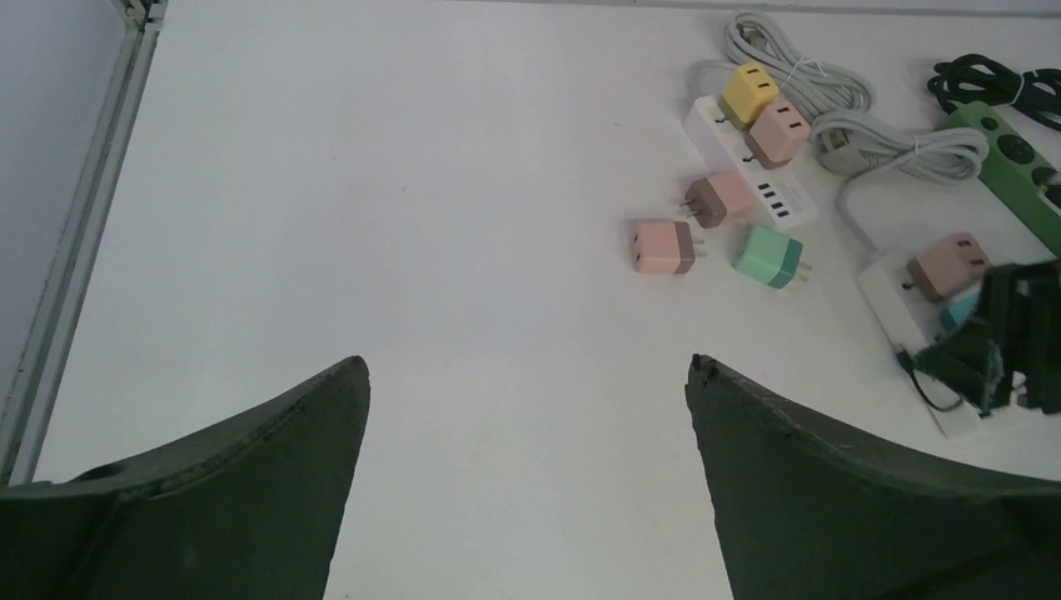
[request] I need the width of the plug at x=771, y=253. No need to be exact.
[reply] That'd be about 5 centimetres.
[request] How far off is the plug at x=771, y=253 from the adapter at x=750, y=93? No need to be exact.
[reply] My estimate is 15 centimetres.
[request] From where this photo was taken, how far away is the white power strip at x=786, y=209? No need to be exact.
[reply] The camera is 47 centimetres from the white power strip at x=786, y=209.
